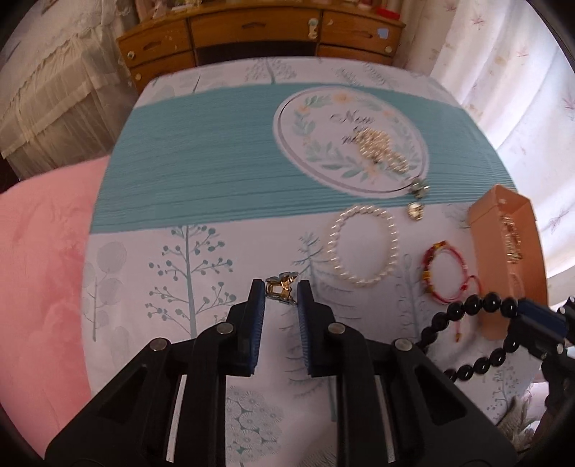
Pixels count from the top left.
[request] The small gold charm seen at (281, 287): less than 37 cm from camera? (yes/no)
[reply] yes
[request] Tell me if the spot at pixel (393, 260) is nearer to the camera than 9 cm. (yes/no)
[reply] no
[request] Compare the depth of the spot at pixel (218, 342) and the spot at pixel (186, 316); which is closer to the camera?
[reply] spot at pixel (218, 342)
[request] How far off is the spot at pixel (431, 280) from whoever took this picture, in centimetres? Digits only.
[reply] 16.6
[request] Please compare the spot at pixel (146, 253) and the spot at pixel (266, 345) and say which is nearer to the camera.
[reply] spot at pixel (266, 345)
